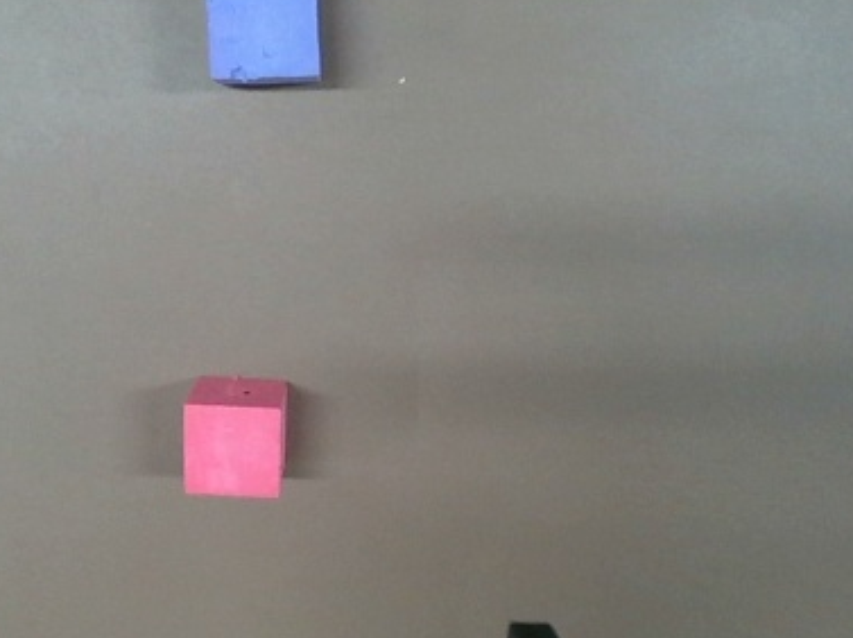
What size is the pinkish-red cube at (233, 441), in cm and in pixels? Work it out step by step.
True size: about 7.7 cm
Edges: (230, 495), (238, 378)
Size in the image = sqrt((238 - 230)^2 + (495 - 378)^2) = 117 px
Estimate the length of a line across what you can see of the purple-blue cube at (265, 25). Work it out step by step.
True size: about 6.3 cm
Edges: (204, 29), (319, 23)
Size in the image = sqrt((319 - 204)^2 + (29 - 23)^2) = 115 px
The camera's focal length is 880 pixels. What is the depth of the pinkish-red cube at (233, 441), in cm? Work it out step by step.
Distance from the camera = focal length * true size / size in the image = 880 * 7.7 / 117 = 57.9 cm
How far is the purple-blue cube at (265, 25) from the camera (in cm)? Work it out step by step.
Distance from the camera = focal length * true size / size in the image = 880 * 6.3 / 115 = 48.2 cm
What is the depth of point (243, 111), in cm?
54.7
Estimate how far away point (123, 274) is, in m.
0.573
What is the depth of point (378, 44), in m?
0.536
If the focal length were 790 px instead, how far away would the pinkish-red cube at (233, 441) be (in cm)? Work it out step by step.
Distance from the camera = focal length * true size / size in the image = 790 * 7.7 / 117 = 52.0 cm
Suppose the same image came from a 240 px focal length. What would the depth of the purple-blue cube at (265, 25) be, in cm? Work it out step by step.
Distance from the camera = focal length * true size / size in the image = 240 * 6.3 / 115 = 13.1 cm
